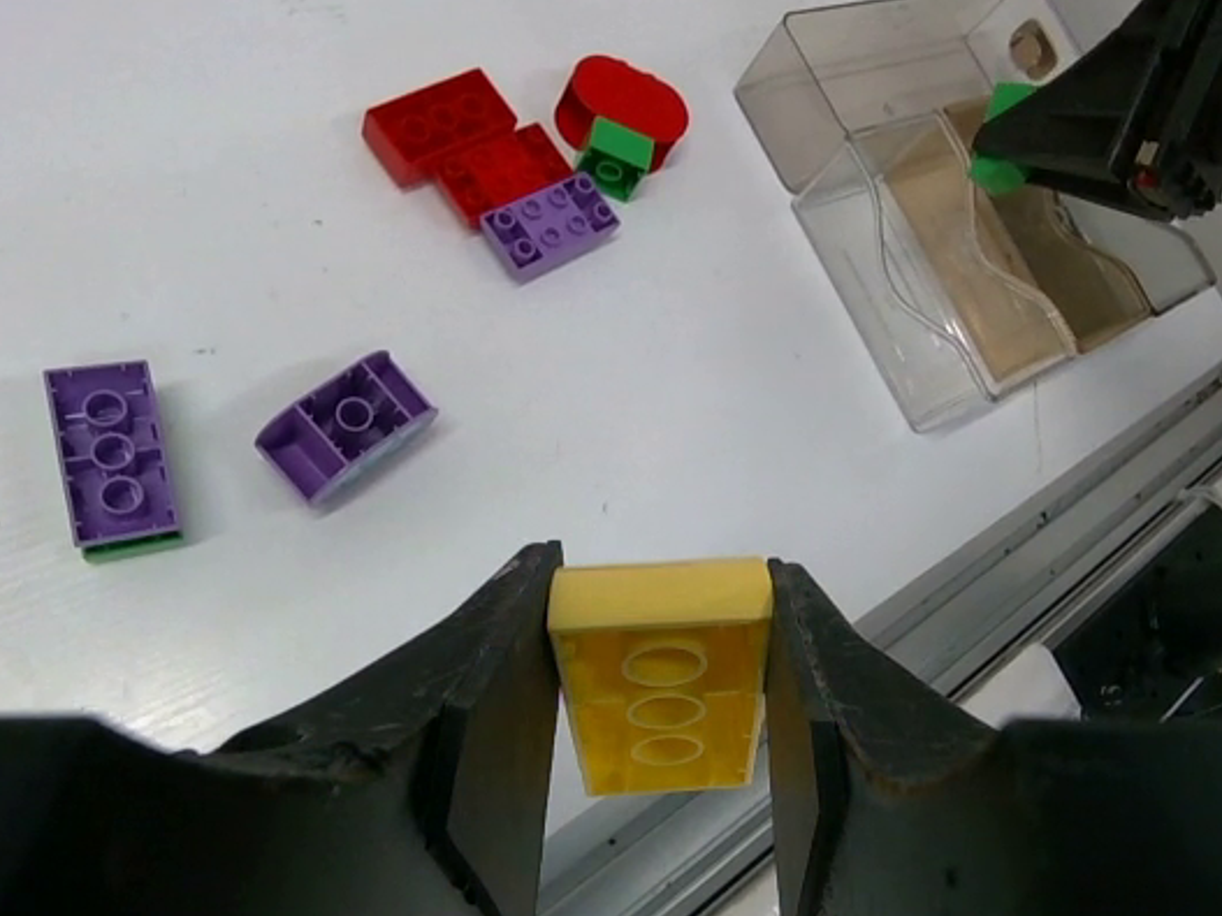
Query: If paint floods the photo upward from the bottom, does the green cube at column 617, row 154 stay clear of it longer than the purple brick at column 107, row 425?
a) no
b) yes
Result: b
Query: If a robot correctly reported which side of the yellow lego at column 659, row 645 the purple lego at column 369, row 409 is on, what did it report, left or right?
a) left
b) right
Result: a
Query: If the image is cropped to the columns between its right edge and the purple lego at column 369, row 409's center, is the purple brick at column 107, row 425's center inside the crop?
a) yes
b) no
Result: b
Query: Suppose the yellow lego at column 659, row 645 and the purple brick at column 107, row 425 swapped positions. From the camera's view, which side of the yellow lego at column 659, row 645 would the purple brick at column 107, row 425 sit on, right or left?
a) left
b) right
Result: b
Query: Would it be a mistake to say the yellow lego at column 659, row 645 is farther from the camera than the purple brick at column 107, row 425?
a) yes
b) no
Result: a
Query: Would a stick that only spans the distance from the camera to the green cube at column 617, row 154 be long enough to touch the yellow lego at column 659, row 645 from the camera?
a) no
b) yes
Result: b
